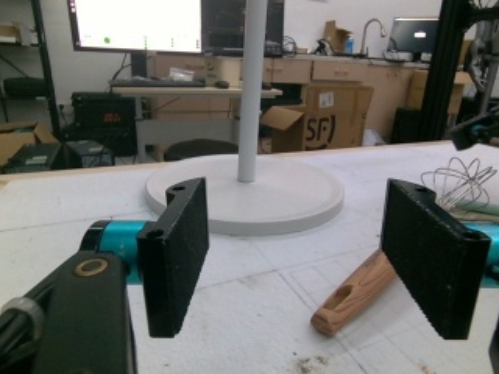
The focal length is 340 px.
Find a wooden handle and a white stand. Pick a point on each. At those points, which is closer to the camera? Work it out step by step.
Wooden handle: at (365, 284), depth: about 20.5 cm
White stand: at (278, 204), depth: about 31.1 cm
Compare the depths: 20.5 < 31.1
Closer: wooden handle
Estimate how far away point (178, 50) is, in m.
1.719
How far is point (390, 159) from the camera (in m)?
0.525
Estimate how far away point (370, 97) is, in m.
2.022
